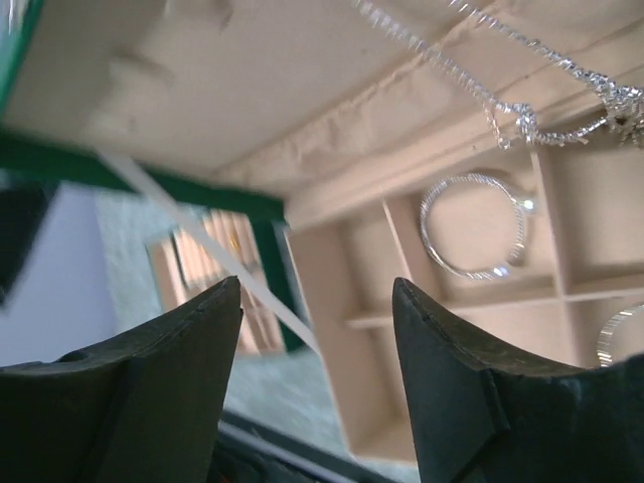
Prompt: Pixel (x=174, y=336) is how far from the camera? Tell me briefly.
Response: Measured from the camera, pixel (x=174, y=336) is 90 millimeters away.

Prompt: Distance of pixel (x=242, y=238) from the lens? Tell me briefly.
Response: Looking through the camera, pixel (x=242, y=238) is about 380 millimeters away.

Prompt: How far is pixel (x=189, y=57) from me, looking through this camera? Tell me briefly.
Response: Pixel (x=189, y=57) is at a depth of 144 millimeters.

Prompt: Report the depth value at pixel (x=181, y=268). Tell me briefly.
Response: Pixel (x=181, y=268) is at a depth of 456 millimeters.

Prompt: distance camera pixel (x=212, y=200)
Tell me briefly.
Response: Pixel (x=212, y=200) lies at roughly 248 millimeters from the camera.

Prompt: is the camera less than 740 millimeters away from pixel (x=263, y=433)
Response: Yes.

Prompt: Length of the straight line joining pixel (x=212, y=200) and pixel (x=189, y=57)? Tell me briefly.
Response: The actual distance between pixel (x=212, y=200) and pixel (x=189, y=57) is close to 114 millimeters.

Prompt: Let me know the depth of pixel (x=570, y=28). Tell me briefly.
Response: Pixel (x=570, y=28) lies at roughly 152 millimeters from the camera.

